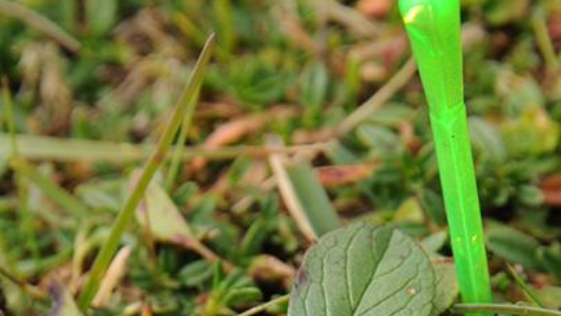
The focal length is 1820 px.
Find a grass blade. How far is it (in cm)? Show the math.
Position in the image: (144, 178)
Opposite edges: (81, 308), (214, 36)
Size in the image = √((214 - 81)² + (308 - 36)²) = 303 px
Real size ≈ 4.9 cm
Distance from the camera = focal length × real size / size in the image = 1820 × 4.9 / 303 = 29.4 cm
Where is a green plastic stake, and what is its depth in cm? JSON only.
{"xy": [449, 132], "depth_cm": 27.0}
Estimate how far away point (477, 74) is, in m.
0.345
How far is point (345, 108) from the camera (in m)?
0.347
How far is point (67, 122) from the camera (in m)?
0.370
